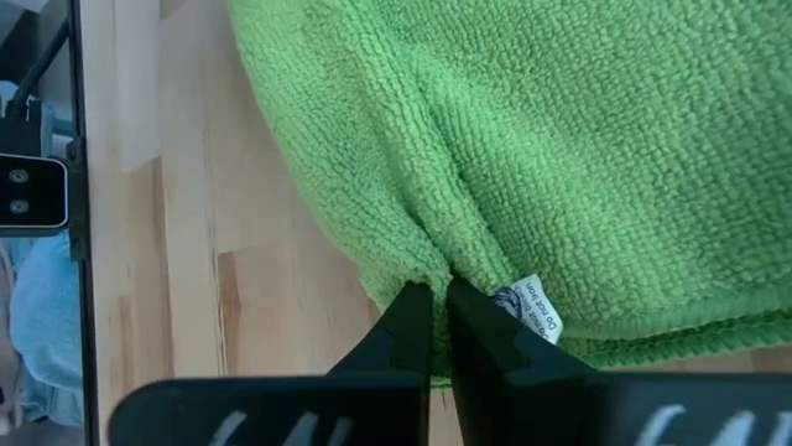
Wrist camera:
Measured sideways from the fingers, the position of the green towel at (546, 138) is 2.4 centimeters to the right.
